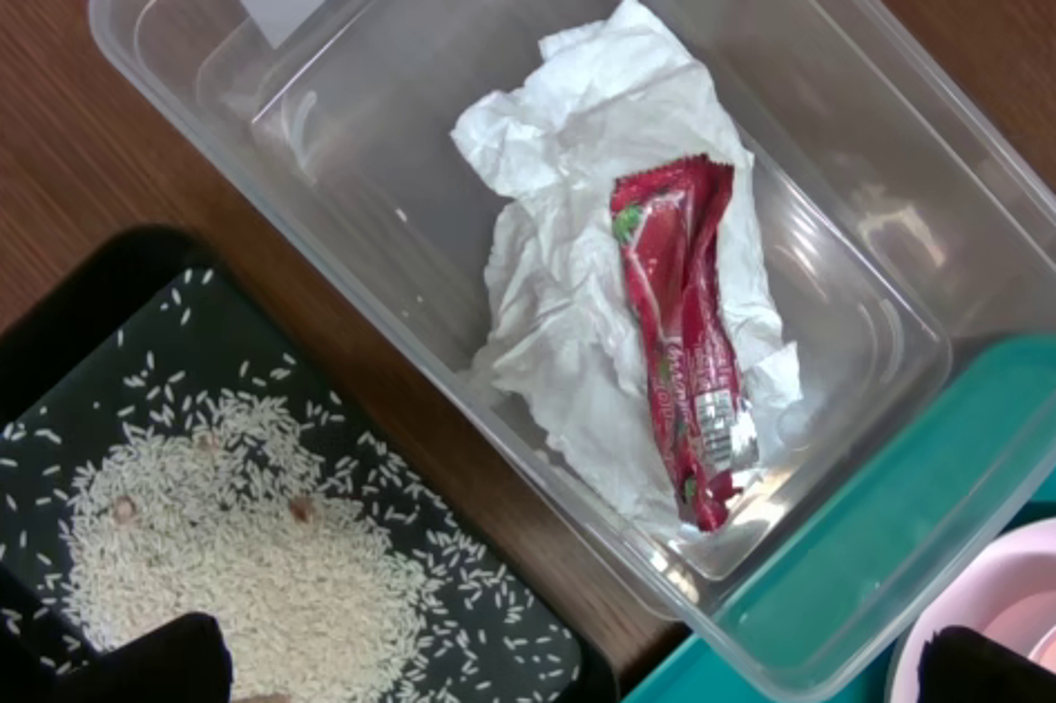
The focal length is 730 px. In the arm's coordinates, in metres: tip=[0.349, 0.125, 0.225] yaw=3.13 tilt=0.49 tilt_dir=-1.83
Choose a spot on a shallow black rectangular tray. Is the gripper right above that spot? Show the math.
Shallow black rectangular tray: pixel (152, 309)
Spot straight below the gripper: (510, 482)
Gap right in the picture ≈ -0.151 m
Gap up in the picture ≈ 0.074 m
Picture right, in the arm's axes = (cos(yaw), sin(yaw)) = (cos(3.13), sin(3.13)) = (-1.000, 0.012)
Picture up, in the arm's axes = (-sin(yaw), cos(yaw)) = (-0.012, -1.000)
Move = gap right × picture right + gap up × picture up = -0.151 × (-1.000, 0.012) + 0.074 × (-0.012, -1.000) = (0.150, -0.076) m
New position = tip + move = (0.349, 0.125) + (0.150, -0.076) = (0.499, 0.049) m
Length of the move = √(0.150² + (-0.076)²) = 0.168 m
Lined up (within 0.02 m)? 0.168 ≥ 0.02, so no
